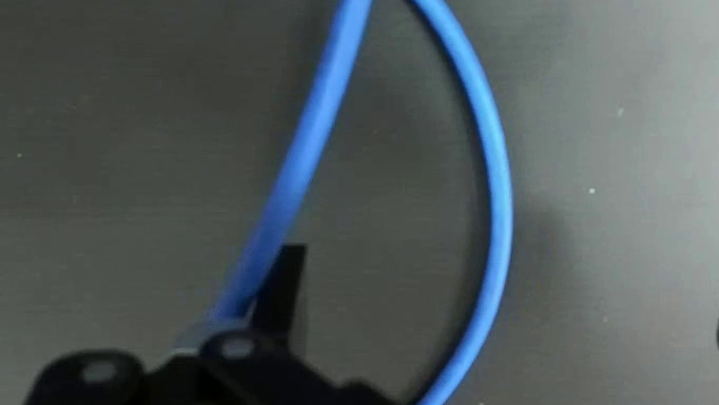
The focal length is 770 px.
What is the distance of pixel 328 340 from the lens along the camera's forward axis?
8.65 inches

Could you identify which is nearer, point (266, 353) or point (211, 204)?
point (266, 353)

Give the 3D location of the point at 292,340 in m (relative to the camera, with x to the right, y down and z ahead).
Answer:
(-0.011, 0.023, 0.129)

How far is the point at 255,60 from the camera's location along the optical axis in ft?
0.660

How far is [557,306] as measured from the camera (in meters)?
0.216

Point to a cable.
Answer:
(500, 204)

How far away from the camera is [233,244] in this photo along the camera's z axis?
213 millimetres

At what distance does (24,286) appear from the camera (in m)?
0.218

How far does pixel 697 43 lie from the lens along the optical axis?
198 millimetres

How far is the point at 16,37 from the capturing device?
20.1cm

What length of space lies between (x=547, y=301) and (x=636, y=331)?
0.089 feet

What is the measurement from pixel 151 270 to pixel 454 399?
0.307 ft

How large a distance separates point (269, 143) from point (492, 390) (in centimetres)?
9.5

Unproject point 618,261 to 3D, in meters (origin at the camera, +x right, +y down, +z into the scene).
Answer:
(0.071, 0.016, 0.212)

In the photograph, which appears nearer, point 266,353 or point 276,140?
point 266,353

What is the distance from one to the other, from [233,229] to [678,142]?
122mm

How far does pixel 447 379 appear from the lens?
218 mm

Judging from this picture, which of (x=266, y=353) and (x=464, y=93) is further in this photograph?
(x=464, y=93)
